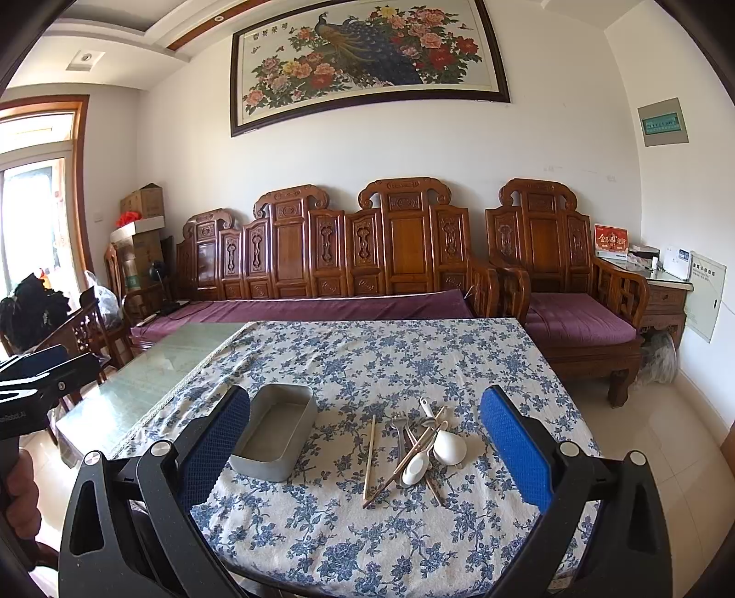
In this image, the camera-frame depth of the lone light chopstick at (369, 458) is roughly 0.4 metres.
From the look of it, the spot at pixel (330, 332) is 0.9 metres from the camera.
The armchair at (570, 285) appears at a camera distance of 1.3 metres.
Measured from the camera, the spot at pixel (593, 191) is 1.2 metres away.
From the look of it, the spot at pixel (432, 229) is 1.5 metres from the camera.
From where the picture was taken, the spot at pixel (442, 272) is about 1.5 metres away.
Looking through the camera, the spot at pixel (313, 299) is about 1.6 metres away.
